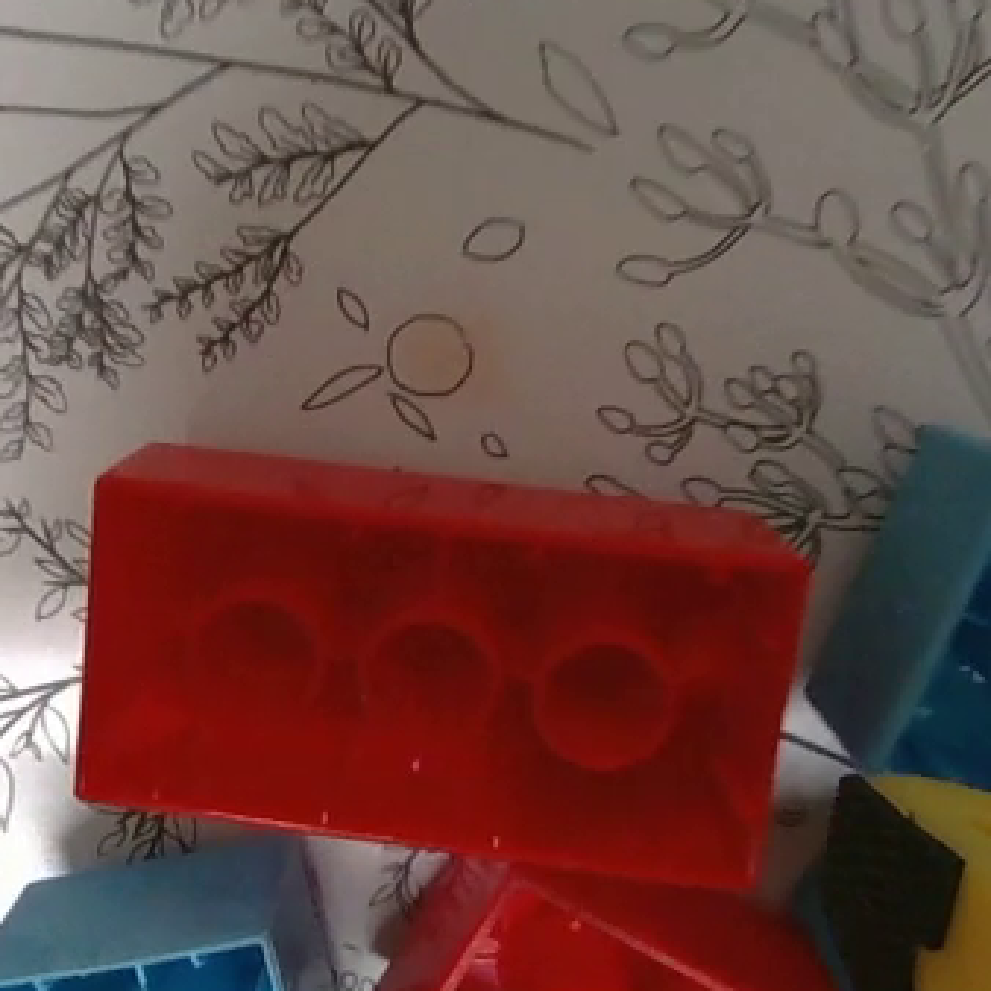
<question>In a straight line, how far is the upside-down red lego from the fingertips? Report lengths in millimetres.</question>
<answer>19</answer>
